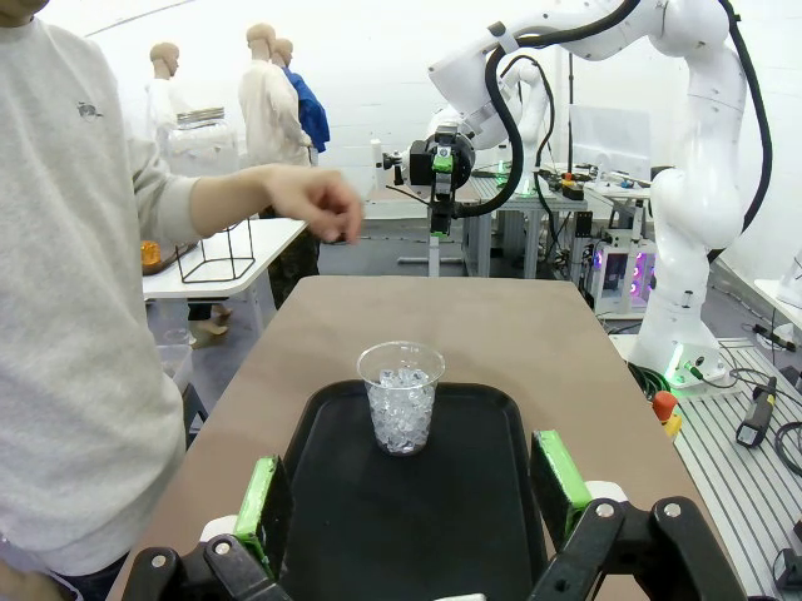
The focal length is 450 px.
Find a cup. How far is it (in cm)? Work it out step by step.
Pixel: (399, 369)
Edge pixels: (401, 341), (401, 455)
Size in the image = 455 - 341 = 114 px
True size ~ 12.8 cm
Distance = focal length * true size / size in the image = 450 * 12.8 / 114 = 50.5 cm
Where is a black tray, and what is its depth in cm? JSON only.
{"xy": [432, 525], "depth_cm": 41.1}
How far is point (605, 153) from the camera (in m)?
2.264
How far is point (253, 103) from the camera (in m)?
1.967
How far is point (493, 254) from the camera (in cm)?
325.3
